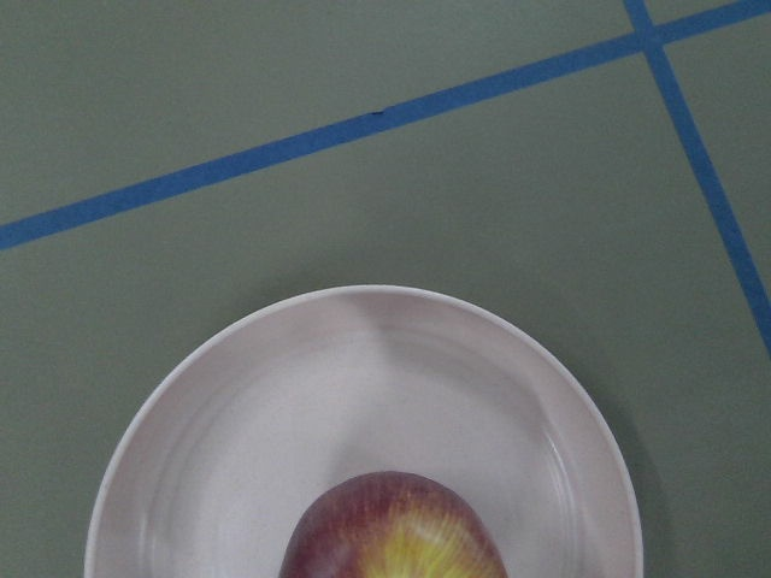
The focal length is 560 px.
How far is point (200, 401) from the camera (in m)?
0.212
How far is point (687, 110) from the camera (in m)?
0.258
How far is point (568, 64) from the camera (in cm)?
25.6
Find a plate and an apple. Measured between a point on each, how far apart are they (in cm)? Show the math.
Plate: at (330, 385), depth ≈ 22.5 cm
Apple: at (383, 524), depth ≈ 16.5 cm
Gap in the image plane ≈ 3.8 cm
Depth gap = 22.5 − 16.5 = 6.0 cm
Total distance = √(gap in the image plane² + depth gap²) = √(3.8² + 6.0²) = 7.1 cm
